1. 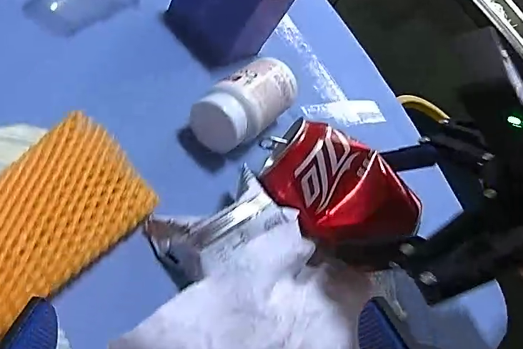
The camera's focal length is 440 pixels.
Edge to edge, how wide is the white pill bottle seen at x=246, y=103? 4.6cm
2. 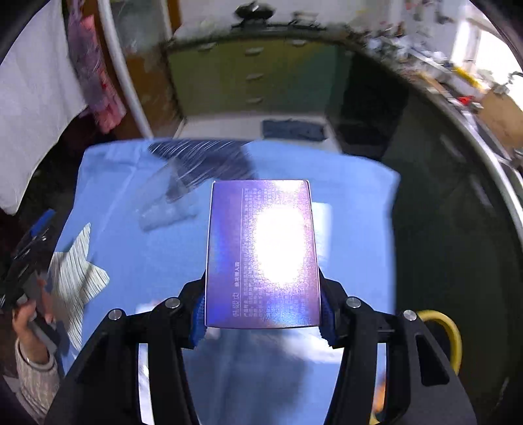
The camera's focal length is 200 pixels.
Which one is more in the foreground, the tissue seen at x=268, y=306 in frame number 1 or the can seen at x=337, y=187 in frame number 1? the tissue
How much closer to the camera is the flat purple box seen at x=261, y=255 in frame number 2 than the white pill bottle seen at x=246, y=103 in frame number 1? 20.7cm
